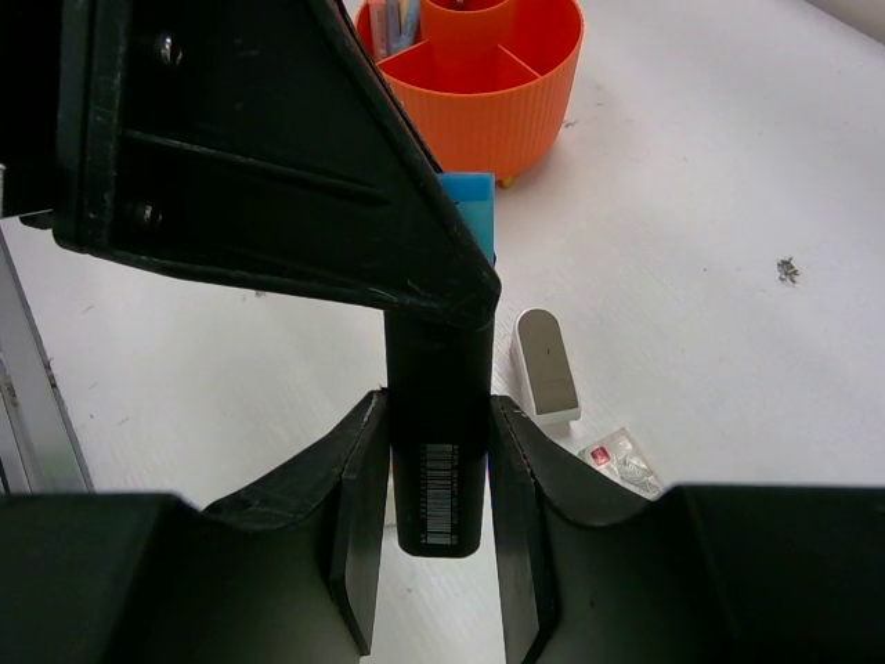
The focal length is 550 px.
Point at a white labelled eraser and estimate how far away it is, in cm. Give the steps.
Position in the image: (548, 394)
Opposite edges: (526, 310), (554, 423)
Span in the image = √((554 - 526)² + (423 - 310)²) = 116 px
Actual span ≈ 6.4 cm
Depth = focal length · actual span / span in the image = 550 · 6.4 / 116 = 30.3 cm
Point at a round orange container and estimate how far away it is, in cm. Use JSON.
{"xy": [512, 97], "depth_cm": 32.1}
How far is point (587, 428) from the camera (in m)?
0.32
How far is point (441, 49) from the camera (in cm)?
34.1
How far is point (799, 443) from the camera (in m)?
0.31
